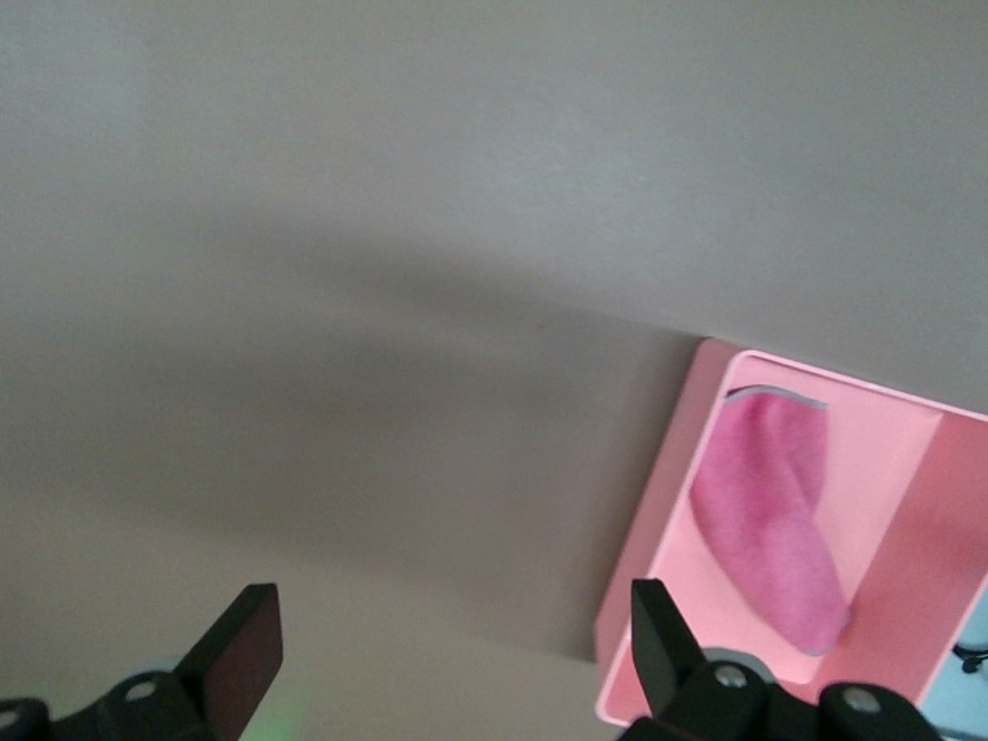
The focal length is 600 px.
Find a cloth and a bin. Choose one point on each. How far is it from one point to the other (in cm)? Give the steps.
Cloth: pixel (772, 517), depth ≈ 50.4 cm
Bin: pixel (658, 558), depth ≈ 44.6 cm
Difference across the image ≈ 11.4 cm
Depth difference = 50.4 − 44.6 = 5.8 cm
Distance = √(difference across the image² + depth difference²) = √(11.4² + 5.8²) = 12.8 cm
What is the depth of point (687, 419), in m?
0.476
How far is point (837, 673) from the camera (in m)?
0.560
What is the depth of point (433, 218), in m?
0.489
